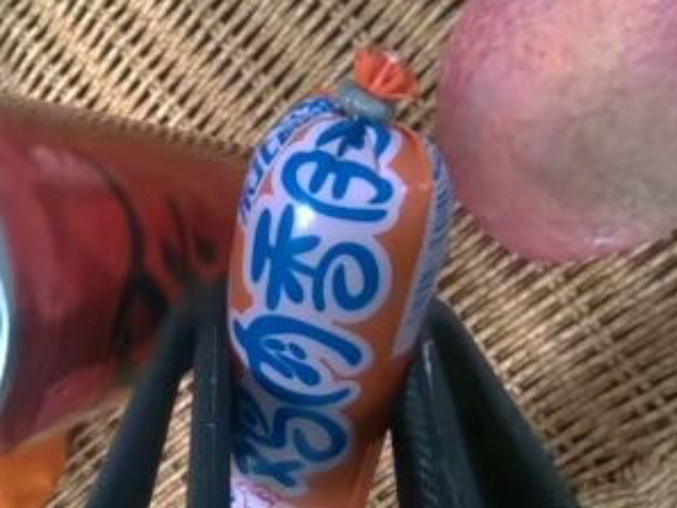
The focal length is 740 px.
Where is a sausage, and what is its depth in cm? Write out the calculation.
Position in the image: (322, 336)
Edges: (231, 349), (402, 377)
Size in pixels = sqrt((402 - 231)^2 + (377 - 349)^2) = 173 px
Physical size ≈ 2.5 cm
Depth = focal length * physical size / size in pixels = 740 * 2.5 / 173 = 10.7 cm
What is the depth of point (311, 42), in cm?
22.0
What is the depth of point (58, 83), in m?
0.259
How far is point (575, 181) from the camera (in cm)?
14.0
